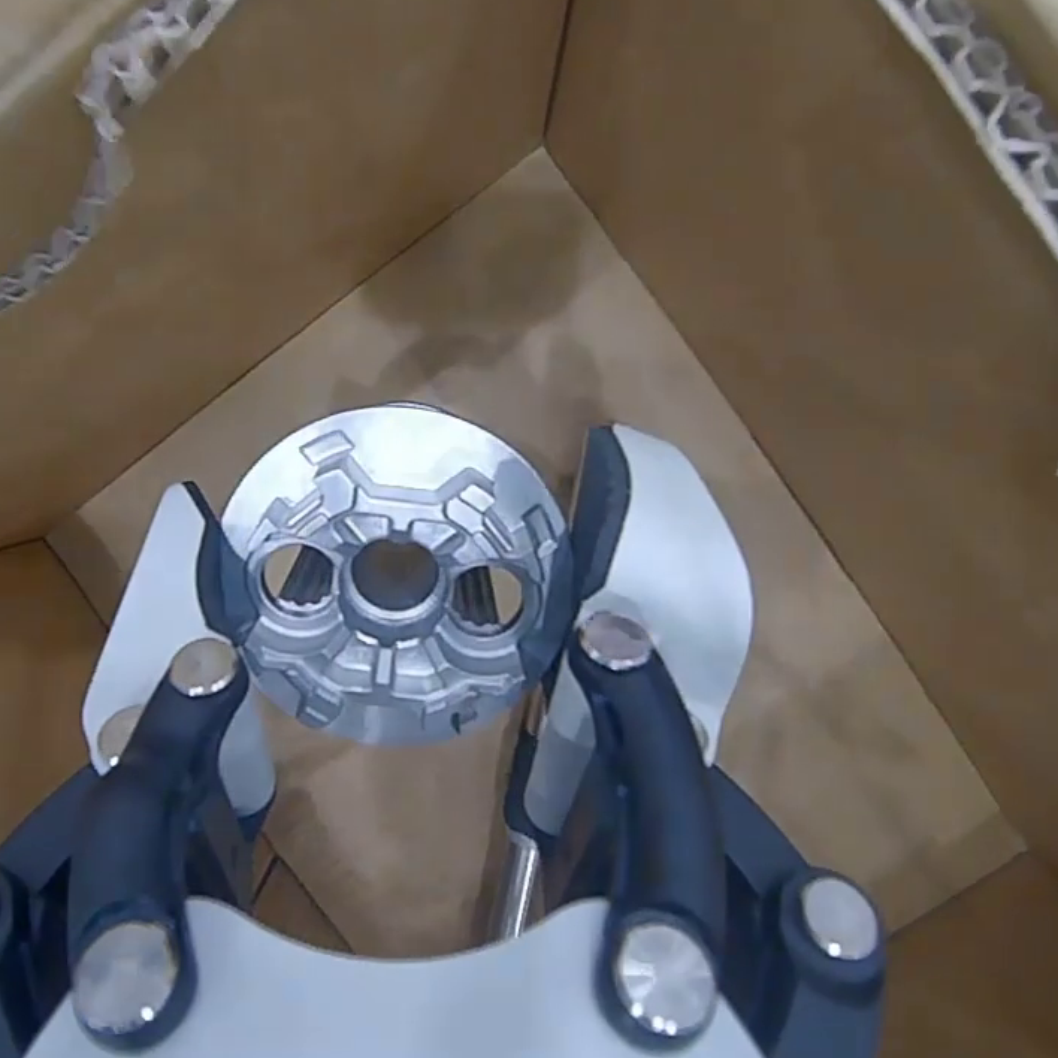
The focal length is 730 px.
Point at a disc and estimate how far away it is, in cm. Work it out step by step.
Pixel: (390, 592)
Edges: (377, 407), (426, 741)
Size in the image = √((426 − 377)² + (741 − 407)²) = 338 px
Real size ≈ 5.4 cm
Depth = focal length × real size ÷ size in the image = 730 × 5.4 ÷ 338 = 11.7 cm
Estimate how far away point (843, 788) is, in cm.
23.7
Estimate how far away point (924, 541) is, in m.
0.171
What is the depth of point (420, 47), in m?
0.136
